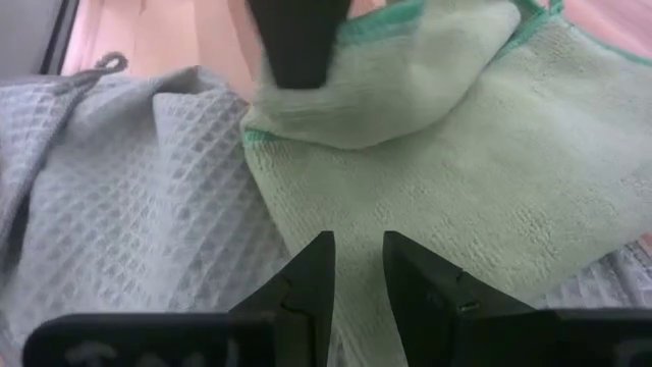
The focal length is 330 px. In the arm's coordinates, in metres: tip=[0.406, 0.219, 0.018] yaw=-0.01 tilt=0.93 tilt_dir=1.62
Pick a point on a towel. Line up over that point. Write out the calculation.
Towel: at (465, 143)
Spot straight below the gripper: (358, 261)
Gap right in the image ≈ 0.050 m
Gap up in the image ≈ 0.054 m
Image right, in the arm's axes = (cos(yaw), sin(yaw)) = (cos(-0.01), sin(-0.01)) = (1.000, -0.010)
Image up, in the arm's axes = (-sin(yaw), cos(yaw)) = (0.010, 1.000)
Move = gap right · image right + gap up · image up = 0.050 · (1.000, -0.010) + 0.054 · (0.010, 1.000) = (0.051, 0.053) m
Goal = tip + move = (0.406, 0.219) + (0.051, 0.053) = (0.457, 0.272) m
Distance to move = √(0.051² + 0.053²) = 0.074 m
Lined up already (within 0.02 m)? 0.074 ≥ 0.02, so no
